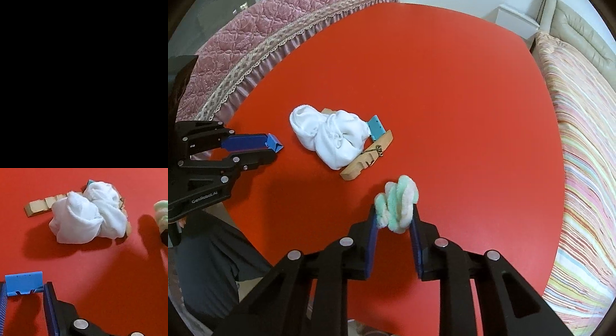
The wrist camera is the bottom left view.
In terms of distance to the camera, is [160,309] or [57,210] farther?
[160,309]

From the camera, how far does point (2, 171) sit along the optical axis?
16.4cm

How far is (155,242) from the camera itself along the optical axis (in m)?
0.188

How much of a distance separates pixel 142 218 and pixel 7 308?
156 millimetres

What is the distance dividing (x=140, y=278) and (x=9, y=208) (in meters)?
0.132

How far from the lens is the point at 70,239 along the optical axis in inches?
5.31

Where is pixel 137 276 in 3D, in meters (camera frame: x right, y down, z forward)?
(0.049, 0.022, 0.165)

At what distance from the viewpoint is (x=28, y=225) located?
0.494ft

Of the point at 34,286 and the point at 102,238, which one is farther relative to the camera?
the point at 102,238

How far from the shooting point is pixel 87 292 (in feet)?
0.475

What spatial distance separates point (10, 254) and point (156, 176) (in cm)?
22.0

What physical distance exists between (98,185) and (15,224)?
0.251 ft

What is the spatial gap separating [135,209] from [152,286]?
0.267ft

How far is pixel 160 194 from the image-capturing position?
0.223m

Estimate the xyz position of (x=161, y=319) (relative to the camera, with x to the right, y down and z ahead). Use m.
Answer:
(0.077, 0.061, 0.158)

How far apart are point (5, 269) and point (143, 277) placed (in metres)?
0.120

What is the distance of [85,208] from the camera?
0.127 m

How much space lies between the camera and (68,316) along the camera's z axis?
89 millimetres

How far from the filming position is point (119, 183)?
20.5 centimetres

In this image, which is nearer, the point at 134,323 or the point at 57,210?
the point at 57,210

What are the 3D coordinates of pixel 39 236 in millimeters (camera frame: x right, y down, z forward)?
(-36, -13, 150)
